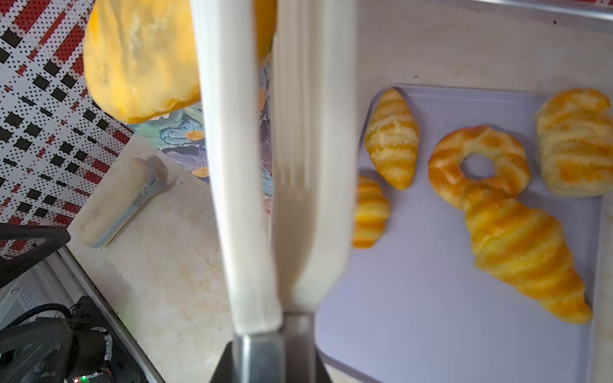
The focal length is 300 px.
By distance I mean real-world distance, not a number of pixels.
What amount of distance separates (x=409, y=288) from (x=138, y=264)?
1.439 ft

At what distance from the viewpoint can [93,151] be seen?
0.611 metres

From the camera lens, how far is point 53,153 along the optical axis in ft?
1.783

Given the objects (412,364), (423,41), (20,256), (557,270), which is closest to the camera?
(20,256)

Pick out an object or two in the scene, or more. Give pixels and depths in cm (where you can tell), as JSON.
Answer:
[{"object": "croissant", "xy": [523, 254], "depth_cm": 32.1}, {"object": "ring", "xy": [479, 163]}, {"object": "beige roller", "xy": [119, 203], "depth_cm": 49.9}]

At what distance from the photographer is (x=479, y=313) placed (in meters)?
0.361

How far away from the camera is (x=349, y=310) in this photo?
39.3 centimetres

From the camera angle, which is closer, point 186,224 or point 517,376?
point 517,376

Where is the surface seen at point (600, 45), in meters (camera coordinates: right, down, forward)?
(0.367, -0.174, 0.433)

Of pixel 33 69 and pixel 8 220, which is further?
pixel 8 220

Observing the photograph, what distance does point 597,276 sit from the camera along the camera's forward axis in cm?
34.9

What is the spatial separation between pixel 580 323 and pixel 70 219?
34.15 inches

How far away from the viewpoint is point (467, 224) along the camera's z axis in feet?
1.187

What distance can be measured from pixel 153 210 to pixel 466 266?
49.9 cm

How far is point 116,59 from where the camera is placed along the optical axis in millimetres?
98

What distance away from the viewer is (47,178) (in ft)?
1.811

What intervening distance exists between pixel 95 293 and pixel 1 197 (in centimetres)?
26.1

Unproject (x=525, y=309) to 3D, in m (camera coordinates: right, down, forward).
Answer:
(0.229, 0.118, 0.353)
